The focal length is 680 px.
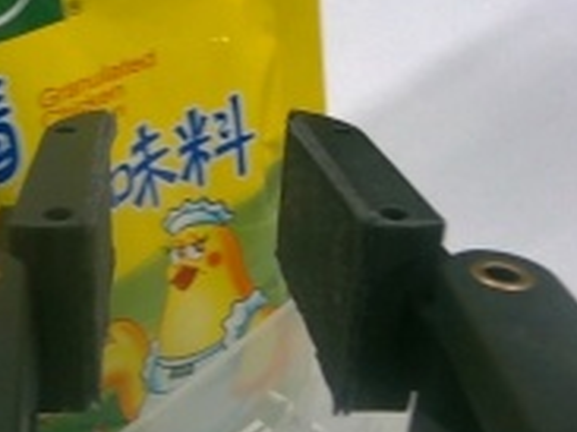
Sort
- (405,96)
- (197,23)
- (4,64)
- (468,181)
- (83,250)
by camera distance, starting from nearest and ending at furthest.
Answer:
(83,250), (4,64), (197,23), (468,181), (405,96)

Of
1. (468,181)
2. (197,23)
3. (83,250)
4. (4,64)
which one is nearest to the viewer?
(83,250)

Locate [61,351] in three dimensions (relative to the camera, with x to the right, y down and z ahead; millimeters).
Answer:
(-28, 17, 81)

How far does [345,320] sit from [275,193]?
94mm

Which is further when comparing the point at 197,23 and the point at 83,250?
the point at 197,23

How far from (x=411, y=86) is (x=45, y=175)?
0.347m

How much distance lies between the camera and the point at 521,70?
423 mm

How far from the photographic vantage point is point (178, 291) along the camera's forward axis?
6.57 inches

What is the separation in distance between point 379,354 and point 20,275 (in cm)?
4.2

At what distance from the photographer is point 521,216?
326 mm

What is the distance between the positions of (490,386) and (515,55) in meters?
0.406

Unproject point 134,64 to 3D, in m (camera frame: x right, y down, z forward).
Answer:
(-0.033, -0.033, 0.143)

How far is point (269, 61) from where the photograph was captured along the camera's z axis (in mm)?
162

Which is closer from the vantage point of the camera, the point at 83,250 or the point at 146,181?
the point at 83,250

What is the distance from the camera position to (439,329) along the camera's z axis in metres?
0.076

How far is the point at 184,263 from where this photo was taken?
0.166m

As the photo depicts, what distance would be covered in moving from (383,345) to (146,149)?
85mm

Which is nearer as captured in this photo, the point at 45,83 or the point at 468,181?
the point at 45,83

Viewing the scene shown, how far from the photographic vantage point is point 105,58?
0.456 feet

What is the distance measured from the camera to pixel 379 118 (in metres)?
0.385

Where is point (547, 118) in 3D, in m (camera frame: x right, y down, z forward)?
(0.131, -0.052, 0.386)

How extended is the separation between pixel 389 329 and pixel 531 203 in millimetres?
267

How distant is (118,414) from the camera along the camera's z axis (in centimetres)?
17.3
